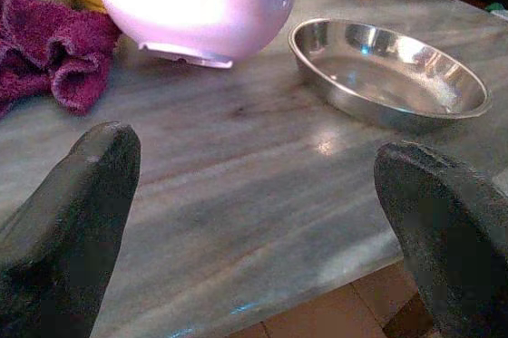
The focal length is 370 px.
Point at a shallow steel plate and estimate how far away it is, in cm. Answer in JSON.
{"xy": [387, 71], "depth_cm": 33.9}
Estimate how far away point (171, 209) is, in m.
0.18
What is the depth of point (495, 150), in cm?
27.1
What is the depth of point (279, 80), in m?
0.30
